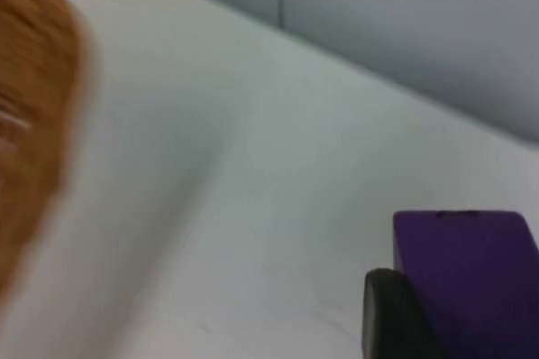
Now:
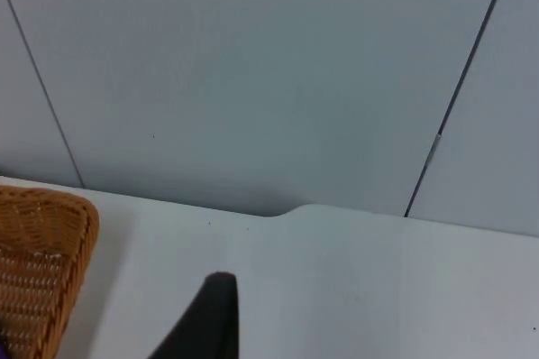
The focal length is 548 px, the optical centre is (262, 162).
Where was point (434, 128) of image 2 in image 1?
out of view
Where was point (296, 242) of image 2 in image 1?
out of view
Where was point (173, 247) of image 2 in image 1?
[393, 165]
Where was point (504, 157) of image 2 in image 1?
out of view
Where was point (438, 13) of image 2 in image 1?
out of view
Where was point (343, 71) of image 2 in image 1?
out of view
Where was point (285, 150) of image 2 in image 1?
out of view
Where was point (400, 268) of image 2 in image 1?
out of view
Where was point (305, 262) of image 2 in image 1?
out of view
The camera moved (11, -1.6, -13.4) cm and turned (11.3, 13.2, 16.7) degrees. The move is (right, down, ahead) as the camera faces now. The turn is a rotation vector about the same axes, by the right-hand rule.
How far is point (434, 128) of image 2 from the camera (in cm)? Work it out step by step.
Match in image 1: out of view, so can't triangulate
Depth ≈ 50.7 cm
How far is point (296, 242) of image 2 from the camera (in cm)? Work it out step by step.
Match in image 1: out of view, so can't triangulate
Depth ≈ 60.5 cm
